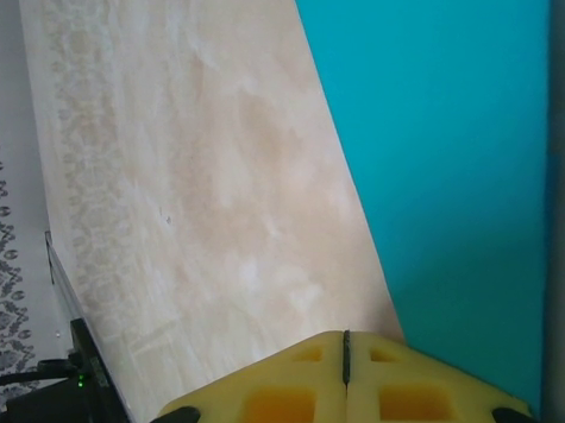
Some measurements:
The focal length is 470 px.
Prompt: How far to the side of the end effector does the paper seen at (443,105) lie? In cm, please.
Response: 1.4cm right.

